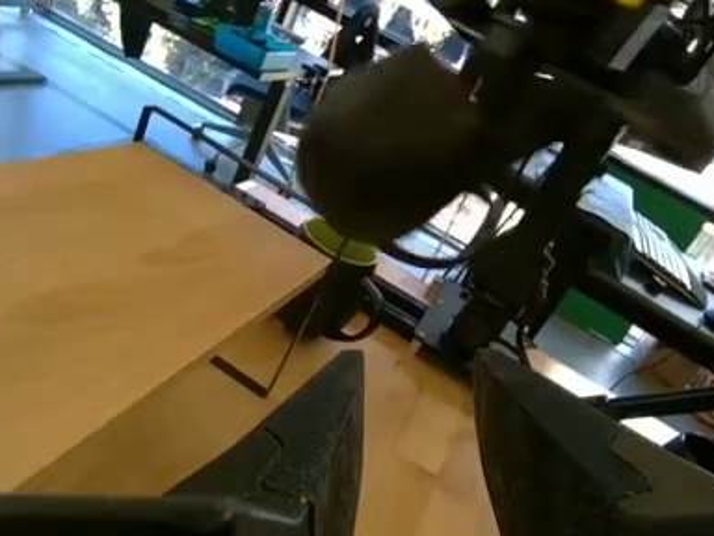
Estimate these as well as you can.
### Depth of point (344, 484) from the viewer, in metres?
0.078

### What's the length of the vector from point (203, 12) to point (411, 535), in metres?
2.115

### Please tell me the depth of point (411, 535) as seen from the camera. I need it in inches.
18.7

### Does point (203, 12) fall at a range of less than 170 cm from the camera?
no

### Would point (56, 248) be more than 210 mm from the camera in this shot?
yes

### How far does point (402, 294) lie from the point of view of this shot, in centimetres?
78.4

